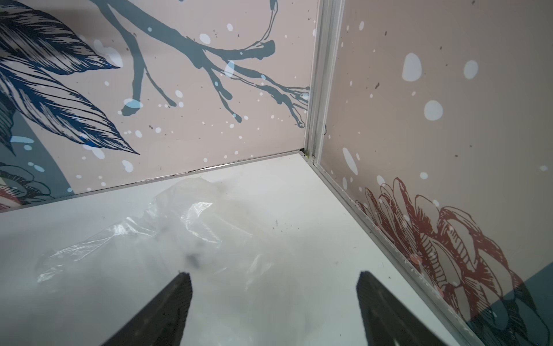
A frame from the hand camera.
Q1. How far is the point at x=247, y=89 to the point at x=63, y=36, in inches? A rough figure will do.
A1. 12in

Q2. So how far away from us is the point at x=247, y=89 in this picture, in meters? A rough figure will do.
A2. The point at x=247, y=89 sits about 0.44m away.

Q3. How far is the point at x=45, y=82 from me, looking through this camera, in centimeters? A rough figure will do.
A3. Its depth is about 33cm.

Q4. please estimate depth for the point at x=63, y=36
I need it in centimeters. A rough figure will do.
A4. About 31cm from the camera.

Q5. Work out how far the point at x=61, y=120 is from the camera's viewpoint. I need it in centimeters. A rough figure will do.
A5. Estimated at 36cm.

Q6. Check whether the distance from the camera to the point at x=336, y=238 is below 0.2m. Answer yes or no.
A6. no

